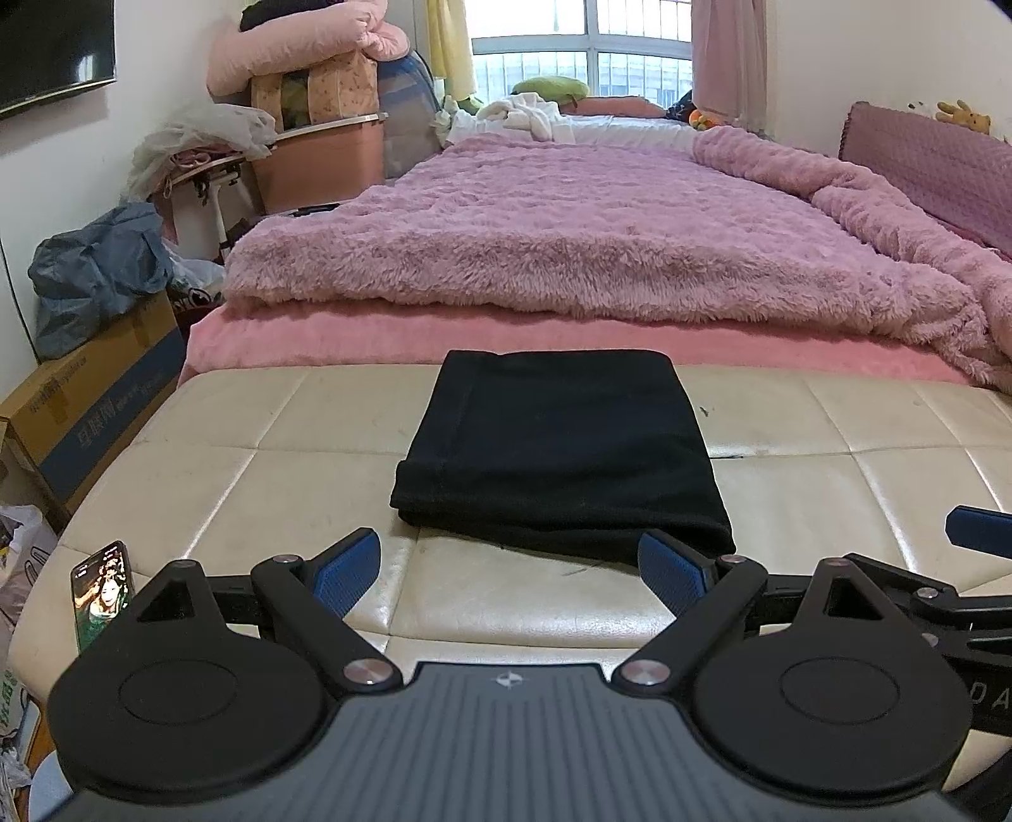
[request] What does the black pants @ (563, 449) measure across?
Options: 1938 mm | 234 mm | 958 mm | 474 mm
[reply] 234 mm
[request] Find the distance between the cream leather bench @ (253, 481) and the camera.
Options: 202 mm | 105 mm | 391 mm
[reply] 391 mm
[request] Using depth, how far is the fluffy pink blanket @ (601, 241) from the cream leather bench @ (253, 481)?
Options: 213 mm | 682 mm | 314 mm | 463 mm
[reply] 463 mm
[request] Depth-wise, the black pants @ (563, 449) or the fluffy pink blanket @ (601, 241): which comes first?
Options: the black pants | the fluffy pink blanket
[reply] the black pants
